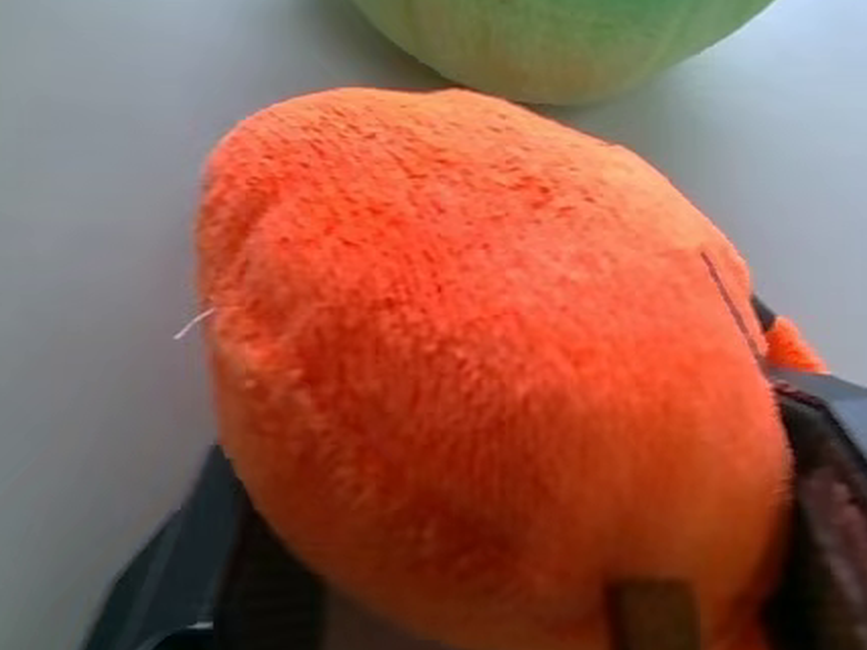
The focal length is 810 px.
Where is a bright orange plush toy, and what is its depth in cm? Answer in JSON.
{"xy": [492, 370], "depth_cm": 6.4}
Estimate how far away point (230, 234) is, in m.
0.077
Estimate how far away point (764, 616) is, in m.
0.077
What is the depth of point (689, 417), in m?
0.067
